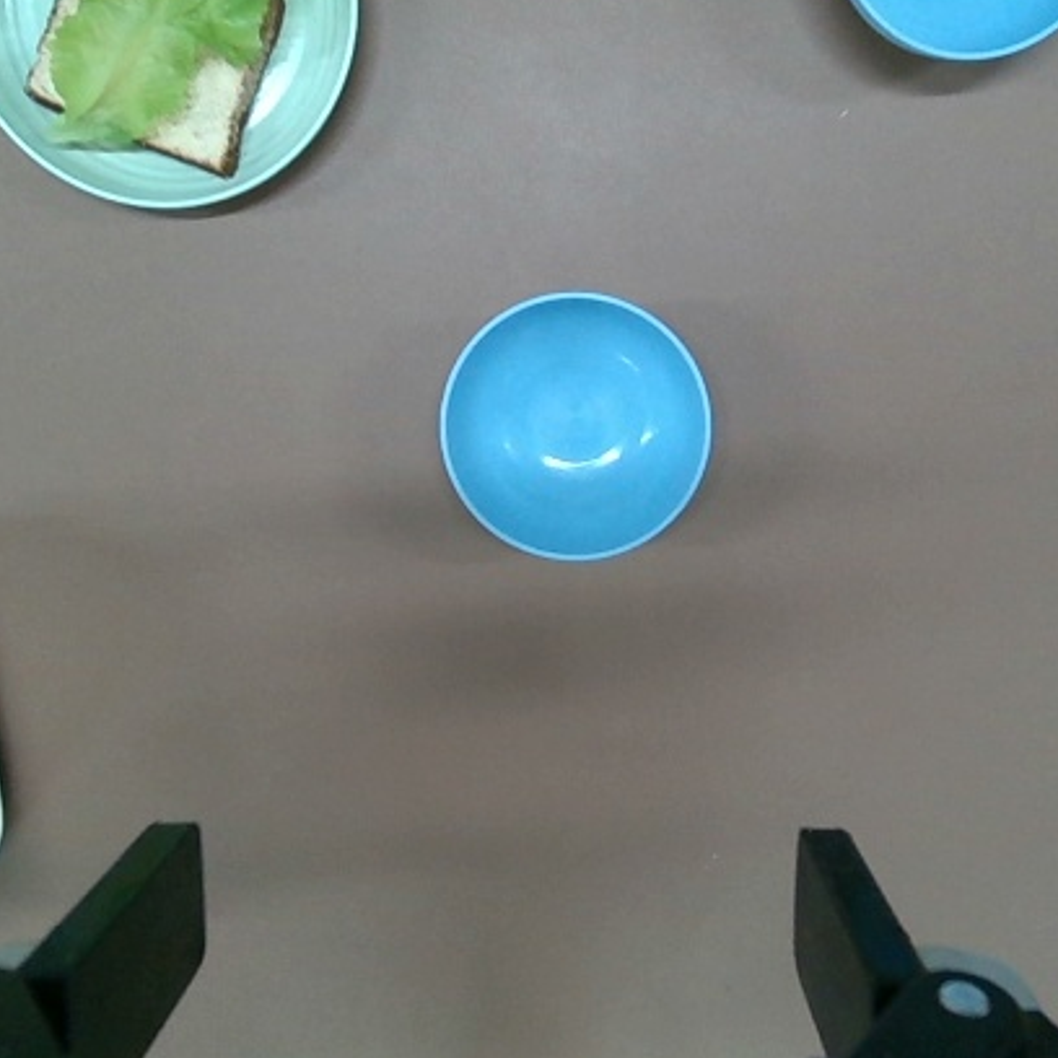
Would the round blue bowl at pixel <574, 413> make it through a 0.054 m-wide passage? no
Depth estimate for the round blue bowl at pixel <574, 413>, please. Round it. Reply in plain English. About 0.54 m from the camera.
